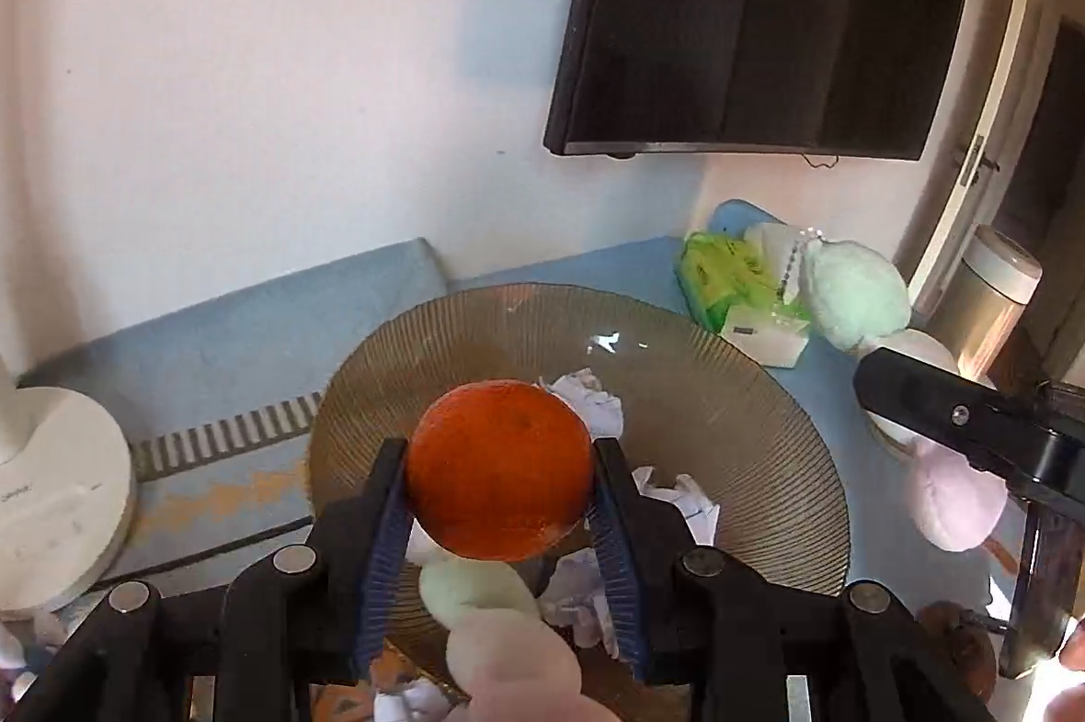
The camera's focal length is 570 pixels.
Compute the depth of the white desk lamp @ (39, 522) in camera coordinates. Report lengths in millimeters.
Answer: 204 mm
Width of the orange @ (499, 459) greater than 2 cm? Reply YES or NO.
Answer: YES
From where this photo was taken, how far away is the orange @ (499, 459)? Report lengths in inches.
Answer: 3.9 in
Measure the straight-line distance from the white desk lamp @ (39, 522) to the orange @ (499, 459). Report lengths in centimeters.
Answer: 27.0 cm
